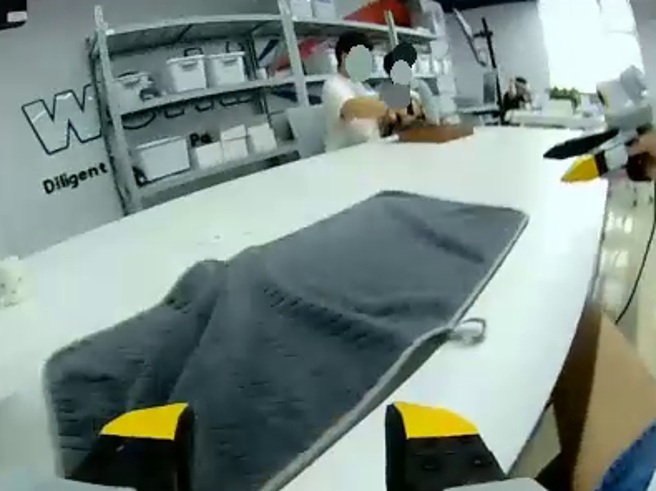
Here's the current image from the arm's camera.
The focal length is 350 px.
- Find the depth of the white table near (543, 254).
(A) 195mm (B) 404mm (C) 836mm
- (B) 404mm
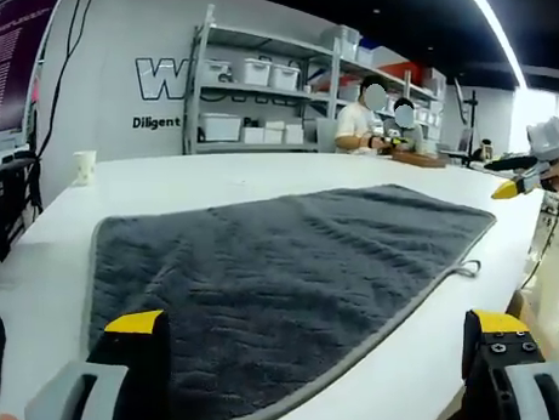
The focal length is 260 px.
- Find the depth of point (451, 102).
(A) 9922mm (B) 5044mm
- (B) 5044mm
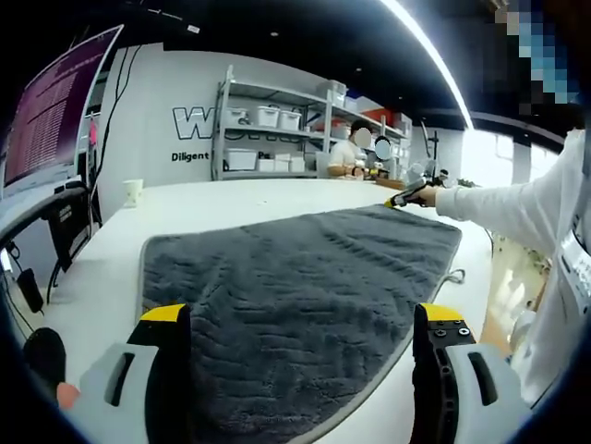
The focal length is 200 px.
- Find the depth of the white cup near (133, 191).
(A) 439mm (B) 242mm
- (A) 439mm
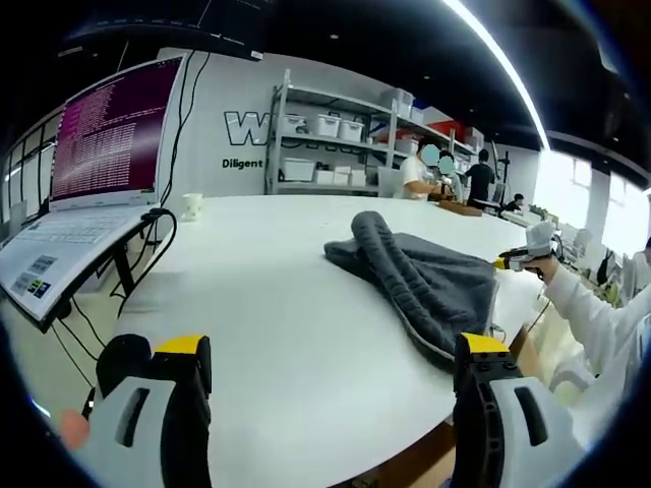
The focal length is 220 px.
- Find the depth of the round white table near (275, 305).
(A) 141mm (B) 280mm
- (B) 280mm
